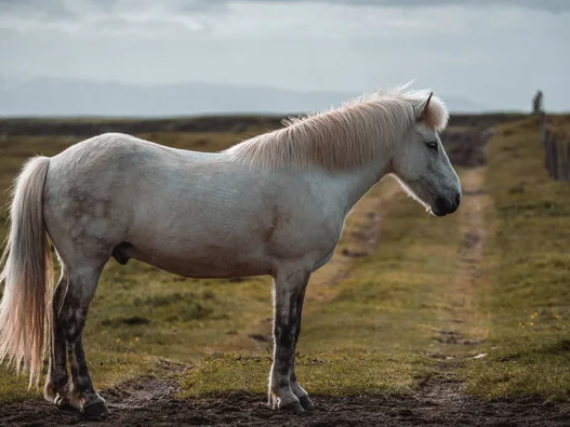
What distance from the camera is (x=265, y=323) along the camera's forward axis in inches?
695

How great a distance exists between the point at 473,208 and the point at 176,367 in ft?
78.3

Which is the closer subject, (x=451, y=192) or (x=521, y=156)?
(x=451, y=192)

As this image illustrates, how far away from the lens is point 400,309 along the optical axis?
19.3m

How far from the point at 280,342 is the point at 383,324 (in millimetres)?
8396

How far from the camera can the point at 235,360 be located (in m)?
12.9

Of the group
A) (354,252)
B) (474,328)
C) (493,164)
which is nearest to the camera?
(474,328)

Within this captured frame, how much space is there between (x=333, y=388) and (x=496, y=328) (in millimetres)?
7198

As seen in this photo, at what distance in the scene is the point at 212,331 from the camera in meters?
16.6

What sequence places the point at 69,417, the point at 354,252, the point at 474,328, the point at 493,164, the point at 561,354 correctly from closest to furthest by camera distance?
1. the point at 69,417
2. the point at 561,354
3. the point at 474,328
4. the point at 354,252
5. the point at 493,164

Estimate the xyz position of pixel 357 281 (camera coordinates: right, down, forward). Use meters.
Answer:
(1.98, 1.86, 22.44)

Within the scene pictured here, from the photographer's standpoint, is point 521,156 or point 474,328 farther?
point 521,156

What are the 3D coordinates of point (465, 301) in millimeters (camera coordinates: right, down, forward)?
(4451, 2159, 20245)

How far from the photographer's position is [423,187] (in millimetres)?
10316

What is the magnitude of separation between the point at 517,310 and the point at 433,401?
9.00 metres

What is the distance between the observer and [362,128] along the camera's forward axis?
9.92 m

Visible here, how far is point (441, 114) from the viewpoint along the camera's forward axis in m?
10.2

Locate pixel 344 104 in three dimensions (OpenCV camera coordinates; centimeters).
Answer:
(74, -137, 1027)

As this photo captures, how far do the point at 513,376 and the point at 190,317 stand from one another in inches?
333

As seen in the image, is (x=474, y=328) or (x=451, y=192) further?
(x=474, y=328)

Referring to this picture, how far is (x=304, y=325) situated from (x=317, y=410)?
813 cm

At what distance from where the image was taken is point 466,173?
44.8 m

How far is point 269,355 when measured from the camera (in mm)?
13696
